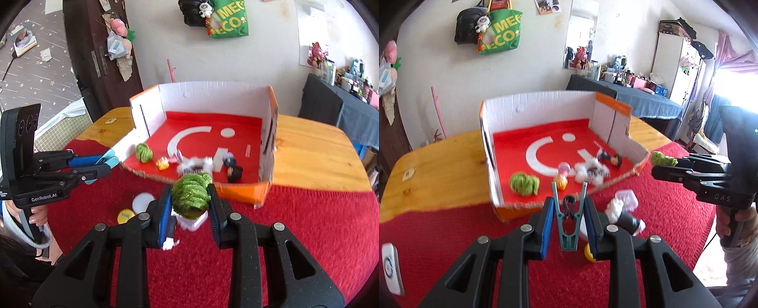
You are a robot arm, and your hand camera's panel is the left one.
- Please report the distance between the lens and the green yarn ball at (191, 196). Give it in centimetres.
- That's 9.7 centimeters.
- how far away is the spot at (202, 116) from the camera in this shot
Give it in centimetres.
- 36.0 centimeters.
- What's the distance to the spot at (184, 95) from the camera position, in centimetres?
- I'd say 34.7 centimeters.
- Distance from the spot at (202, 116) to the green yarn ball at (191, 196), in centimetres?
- About 29.0 centimeters.
